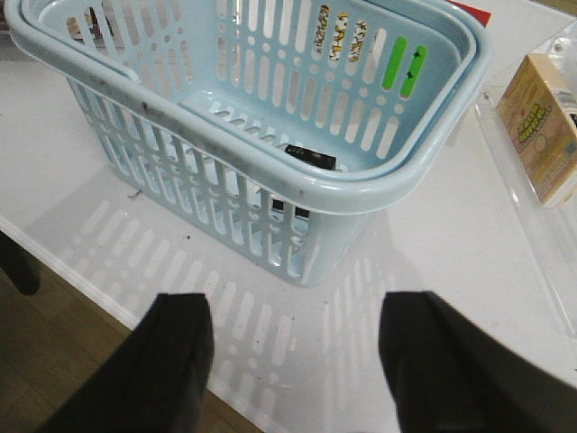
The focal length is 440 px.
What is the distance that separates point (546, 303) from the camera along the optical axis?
41.1cm

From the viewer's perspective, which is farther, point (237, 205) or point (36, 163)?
point (36, 163)

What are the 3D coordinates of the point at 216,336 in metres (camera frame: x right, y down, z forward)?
(-0.057, 0.108, 0.371)

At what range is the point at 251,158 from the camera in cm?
24.1

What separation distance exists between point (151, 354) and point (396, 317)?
0.053m

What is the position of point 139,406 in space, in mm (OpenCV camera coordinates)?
(-24, 33, 75)

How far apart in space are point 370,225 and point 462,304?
0.111 m

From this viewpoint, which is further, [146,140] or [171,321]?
[146,140]

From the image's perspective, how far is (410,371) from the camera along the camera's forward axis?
0.285 feet

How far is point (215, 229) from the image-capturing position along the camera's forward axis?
0.396 m

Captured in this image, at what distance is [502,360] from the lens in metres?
0.080

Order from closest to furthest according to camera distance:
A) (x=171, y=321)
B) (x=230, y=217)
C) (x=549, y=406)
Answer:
(x=549, y=406) → (x=171, y=321) → (x=230, y=217)

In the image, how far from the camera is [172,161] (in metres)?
0.341

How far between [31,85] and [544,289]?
59.7 centimetres

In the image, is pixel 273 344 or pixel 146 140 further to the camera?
pixel 273 344

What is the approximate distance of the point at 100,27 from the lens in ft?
1.236

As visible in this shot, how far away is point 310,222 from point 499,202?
0.925 feet

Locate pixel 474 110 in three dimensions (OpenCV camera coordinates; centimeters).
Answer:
(23.8, -12.0, 56.5)

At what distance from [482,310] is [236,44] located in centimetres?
36.1

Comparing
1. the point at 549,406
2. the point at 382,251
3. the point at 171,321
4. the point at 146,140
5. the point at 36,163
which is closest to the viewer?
the point at 549,406

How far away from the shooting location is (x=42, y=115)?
503 millimetres

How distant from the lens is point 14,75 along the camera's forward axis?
21.17 inches

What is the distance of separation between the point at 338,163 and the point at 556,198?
22.4 centimetres
